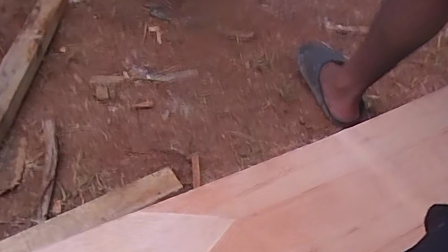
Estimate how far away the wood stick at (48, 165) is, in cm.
77.0
